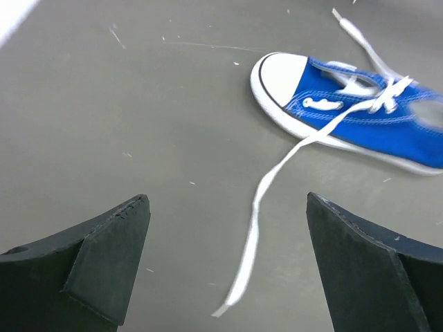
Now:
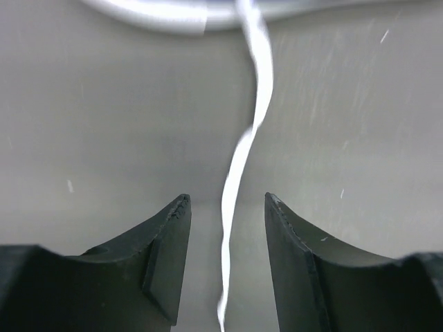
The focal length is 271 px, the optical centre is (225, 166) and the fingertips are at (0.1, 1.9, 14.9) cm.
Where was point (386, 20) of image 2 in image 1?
[387, 173]
